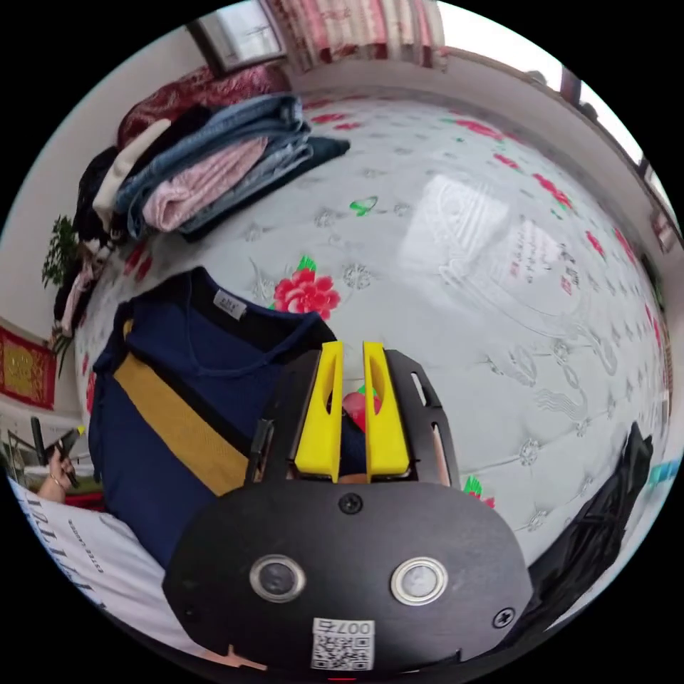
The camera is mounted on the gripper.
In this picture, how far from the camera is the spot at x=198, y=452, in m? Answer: 0.192 m.
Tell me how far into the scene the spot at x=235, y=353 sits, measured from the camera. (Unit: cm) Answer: 21.8 cm.
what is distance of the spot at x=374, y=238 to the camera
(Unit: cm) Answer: 23.4 cm.
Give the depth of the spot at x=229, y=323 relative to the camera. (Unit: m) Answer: 0.230 m.
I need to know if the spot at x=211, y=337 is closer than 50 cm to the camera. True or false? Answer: True.
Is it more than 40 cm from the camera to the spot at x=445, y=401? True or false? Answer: False.
